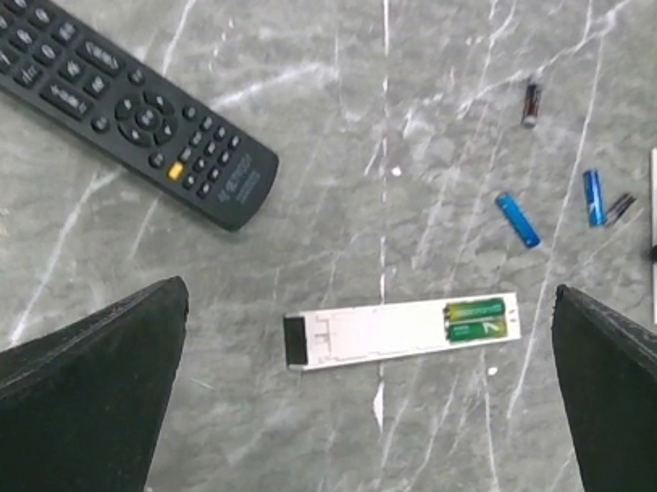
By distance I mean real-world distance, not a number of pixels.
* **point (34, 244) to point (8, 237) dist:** 1.0cm.
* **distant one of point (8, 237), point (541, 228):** Point (541, 228).
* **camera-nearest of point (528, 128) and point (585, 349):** Point (585, 349).
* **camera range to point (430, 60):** 41.5cm.
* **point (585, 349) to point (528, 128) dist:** 35.9cm.
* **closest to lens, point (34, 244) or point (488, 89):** Point (34, 244).
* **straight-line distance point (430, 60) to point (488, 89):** 5.2cm.
